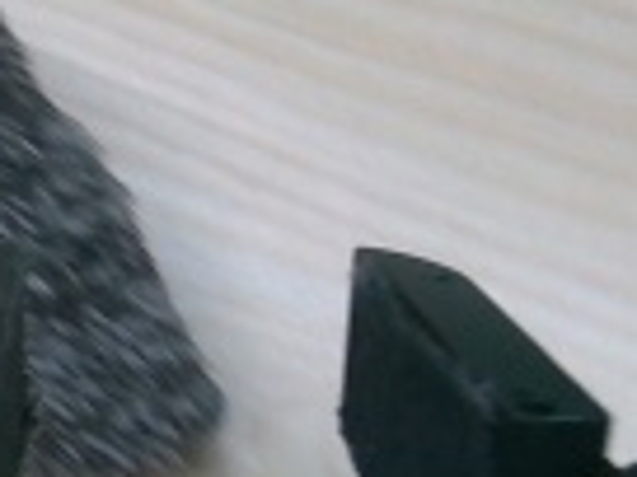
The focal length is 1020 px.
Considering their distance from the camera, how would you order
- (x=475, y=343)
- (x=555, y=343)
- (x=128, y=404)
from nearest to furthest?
(x=475, y=343)
(x=128, y=404)
(x=555, y=343)

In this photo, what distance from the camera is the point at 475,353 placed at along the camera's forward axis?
0.279 feet

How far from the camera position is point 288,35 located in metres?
0.222

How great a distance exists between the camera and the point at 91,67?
214mm

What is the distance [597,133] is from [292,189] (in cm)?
6.0

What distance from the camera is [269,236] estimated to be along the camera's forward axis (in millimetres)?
196

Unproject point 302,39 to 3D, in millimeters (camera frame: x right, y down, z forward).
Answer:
(-4, -42, 222)

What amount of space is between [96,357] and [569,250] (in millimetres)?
90

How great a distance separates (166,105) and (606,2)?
9.6cm

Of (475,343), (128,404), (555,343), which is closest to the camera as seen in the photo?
(475,343)

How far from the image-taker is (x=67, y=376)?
6.52 inches

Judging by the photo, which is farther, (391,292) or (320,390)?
(320,390)

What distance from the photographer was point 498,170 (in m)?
0.208

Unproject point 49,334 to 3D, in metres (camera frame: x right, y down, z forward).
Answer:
(-0.045, 0.016, 0.166)

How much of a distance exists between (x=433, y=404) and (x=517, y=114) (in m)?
0.139

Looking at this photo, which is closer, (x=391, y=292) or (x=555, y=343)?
(x=391, y=292)

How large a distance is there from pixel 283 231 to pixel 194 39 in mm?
51

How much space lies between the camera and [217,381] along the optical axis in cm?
18.0

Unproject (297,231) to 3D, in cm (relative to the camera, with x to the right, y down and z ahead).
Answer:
(-0.5, -0.1, 19.8)

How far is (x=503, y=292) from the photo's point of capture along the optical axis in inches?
7.66

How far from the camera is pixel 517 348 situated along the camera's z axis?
8.6 cm

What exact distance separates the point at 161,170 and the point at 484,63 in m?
0.071
